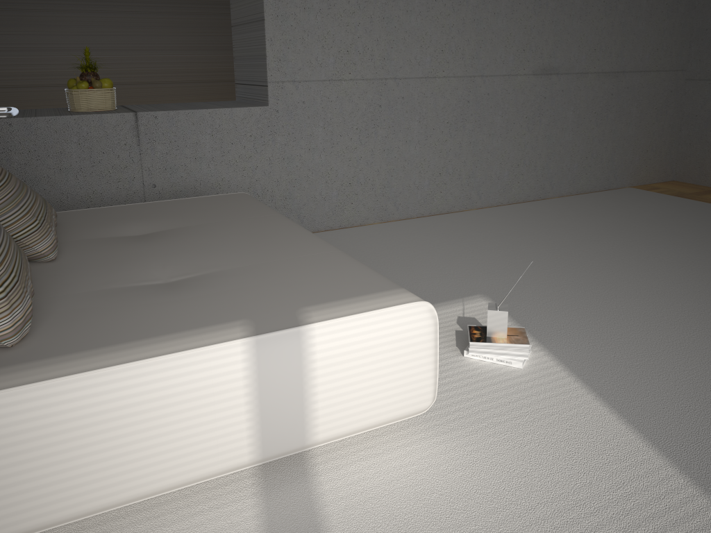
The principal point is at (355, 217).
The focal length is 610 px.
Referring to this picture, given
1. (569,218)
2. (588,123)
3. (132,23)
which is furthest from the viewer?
(132,23)

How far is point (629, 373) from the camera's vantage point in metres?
2.64

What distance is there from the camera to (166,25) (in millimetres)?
7920

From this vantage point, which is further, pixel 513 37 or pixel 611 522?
pixel 513 37

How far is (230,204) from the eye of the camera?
3601 millimetres

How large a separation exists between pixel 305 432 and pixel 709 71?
20.1ft

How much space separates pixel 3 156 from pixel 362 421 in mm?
3035

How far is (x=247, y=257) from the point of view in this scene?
260 centimetres

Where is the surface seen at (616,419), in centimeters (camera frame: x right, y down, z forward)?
(98, 76, 231)

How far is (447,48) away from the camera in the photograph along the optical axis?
16.8 feet

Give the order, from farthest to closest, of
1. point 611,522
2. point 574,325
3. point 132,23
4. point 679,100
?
point 132,23
point 679,100
point 574,325
point 611,522

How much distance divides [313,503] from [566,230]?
3.56m

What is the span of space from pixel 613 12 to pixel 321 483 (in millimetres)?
5443

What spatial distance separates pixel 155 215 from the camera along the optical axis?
3.36m

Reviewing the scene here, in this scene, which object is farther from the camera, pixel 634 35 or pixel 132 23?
pixel 132 23

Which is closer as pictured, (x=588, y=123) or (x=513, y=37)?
(x=513, y=37)

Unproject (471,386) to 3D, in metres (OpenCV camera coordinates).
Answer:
(0.48, 0.70, 2.55)

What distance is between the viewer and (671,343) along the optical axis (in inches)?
114

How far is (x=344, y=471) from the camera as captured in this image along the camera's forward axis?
2035mm

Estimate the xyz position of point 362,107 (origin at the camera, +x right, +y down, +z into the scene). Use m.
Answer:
(0.06, -0.88, 4.88)

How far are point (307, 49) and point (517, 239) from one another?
2.13 meters

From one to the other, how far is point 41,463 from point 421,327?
3.89 ft

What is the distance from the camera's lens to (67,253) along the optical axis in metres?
2.70
